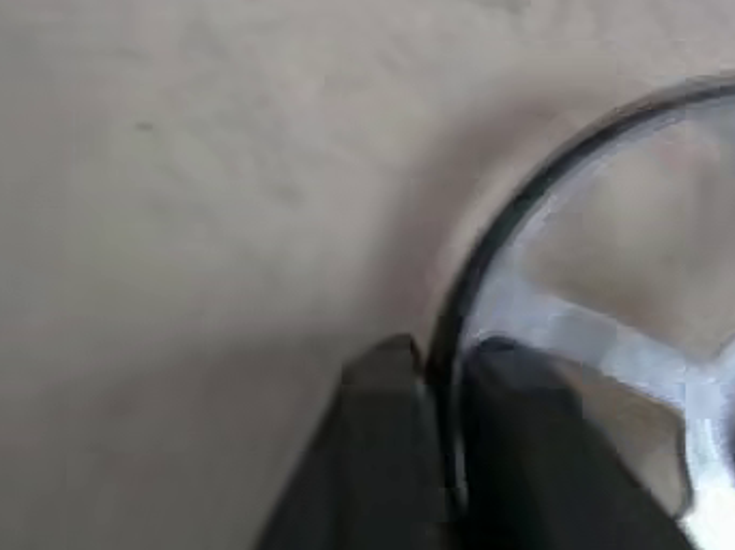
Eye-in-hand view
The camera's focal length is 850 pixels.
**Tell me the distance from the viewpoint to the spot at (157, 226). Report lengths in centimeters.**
Roughly 10.2 centimeters.

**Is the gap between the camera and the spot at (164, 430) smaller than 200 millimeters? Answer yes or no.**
Yes.

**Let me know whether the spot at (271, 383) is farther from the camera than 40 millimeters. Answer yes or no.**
Yes.

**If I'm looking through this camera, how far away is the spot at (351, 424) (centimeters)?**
Roughly 7.8 centimeters.

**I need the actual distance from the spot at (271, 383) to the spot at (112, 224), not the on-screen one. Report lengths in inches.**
Roughly 1.1 inches.

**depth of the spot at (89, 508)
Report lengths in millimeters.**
Roughly 93 millimeters.

